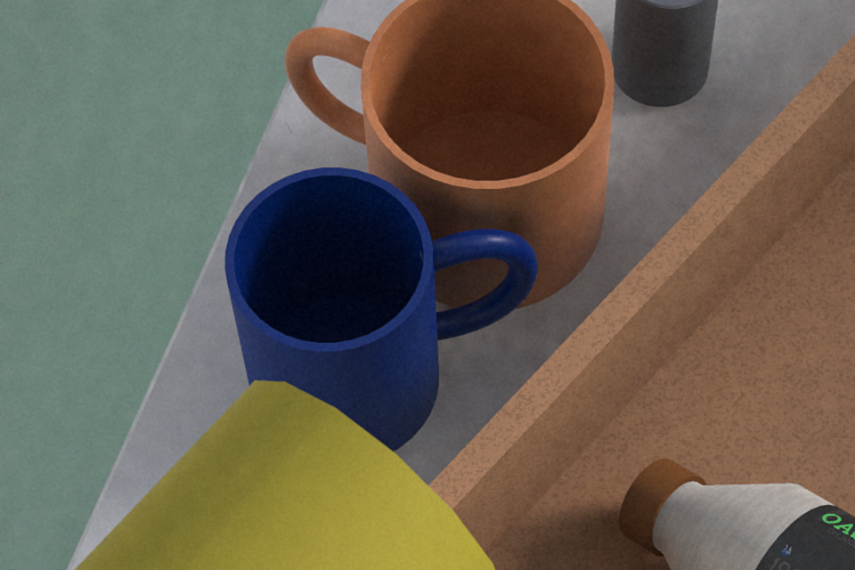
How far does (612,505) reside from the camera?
2.768 feet

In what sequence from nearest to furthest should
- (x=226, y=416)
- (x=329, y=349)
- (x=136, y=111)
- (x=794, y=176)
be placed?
(x=226, y=416), (x=329, y=349), (x=794, y=176), (x=136, y=111)

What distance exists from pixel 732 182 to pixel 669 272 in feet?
0.13

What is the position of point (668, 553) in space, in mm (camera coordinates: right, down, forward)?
(78, 87, 802)

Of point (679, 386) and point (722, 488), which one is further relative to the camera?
point (679, 386)

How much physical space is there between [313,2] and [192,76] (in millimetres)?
240

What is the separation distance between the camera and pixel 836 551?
760 mm

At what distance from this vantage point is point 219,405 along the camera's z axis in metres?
0.87

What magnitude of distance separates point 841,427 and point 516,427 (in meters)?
0.14

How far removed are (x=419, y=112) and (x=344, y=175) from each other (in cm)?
10.1

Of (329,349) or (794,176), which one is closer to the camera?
(329,349)

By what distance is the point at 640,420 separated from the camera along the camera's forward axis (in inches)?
33.78

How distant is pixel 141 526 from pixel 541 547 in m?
0.36

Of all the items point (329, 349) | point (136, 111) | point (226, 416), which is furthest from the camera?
point (136, 111)

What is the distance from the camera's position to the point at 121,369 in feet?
5.09

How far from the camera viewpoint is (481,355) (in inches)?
34.43

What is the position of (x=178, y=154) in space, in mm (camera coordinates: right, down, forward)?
(-155, -81, 1534)

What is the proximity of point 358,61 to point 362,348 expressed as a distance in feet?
0.38

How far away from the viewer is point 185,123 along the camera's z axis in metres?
1.53

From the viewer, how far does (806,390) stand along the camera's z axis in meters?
0.86

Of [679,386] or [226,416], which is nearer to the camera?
[226,416]

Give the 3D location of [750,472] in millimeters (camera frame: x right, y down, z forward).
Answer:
(111, 65, 848)

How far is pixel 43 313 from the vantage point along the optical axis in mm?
1376
